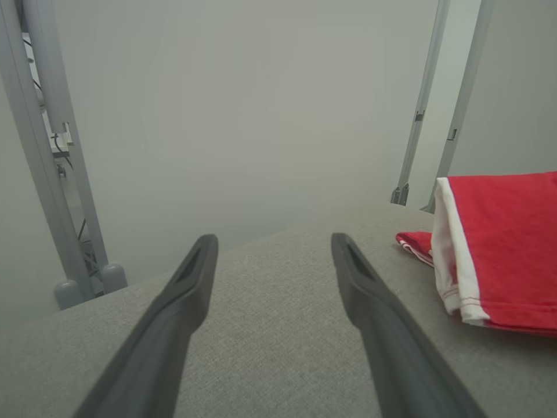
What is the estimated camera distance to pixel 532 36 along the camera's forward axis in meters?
0.729

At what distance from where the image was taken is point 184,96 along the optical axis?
52.8 centimetres

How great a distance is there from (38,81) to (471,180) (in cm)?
57.3

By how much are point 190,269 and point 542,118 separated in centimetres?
103.9

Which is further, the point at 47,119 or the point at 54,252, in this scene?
the point at 54,252

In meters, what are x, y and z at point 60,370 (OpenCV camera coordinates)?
(-0.165, 0.121, 0.204)

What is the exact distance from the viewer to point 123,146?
496 mm

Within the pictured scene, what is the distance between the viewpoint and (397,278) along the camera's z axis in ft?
1.013

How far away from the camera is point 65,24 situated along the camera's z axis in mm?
397

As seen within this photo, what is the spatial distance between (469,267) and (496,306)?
35mm

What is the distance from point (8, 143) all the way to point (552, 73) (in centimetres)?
118.4

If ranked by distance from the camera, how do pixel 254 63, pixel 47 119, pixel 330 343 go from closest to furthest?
pixel 330 343
pixel 47 119
pixel 254 63

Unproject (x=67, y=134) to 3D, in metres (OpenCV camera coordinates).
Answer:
(-0.331, -0.117, 0.443)

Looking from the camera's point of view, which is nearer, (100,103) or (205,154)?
(100,103)

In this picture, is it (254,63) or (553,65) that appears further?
(553,65)

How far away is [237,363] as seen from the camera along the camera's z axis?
0.208m

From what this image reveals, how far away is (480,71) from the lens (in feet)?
2.762

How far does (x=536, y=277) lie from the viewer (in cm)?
21.9

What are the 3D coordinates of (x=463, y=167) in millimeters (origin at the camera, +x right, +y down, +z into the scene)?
(606, -137, 918)

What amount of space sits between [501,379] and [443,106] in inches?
37.42

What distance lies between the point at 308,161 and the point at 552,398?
65.2 cm

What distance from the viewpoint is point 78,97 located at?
0.435 m

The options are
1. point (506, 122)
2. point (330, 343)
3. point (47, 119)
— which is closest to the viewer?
point (330, 343)
